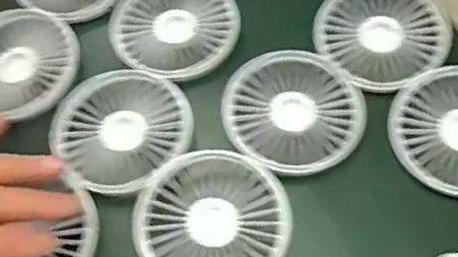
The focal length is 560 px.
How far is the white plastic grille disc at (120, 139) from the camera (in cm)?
36.2
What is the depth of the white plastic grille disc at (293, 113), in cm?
36.6
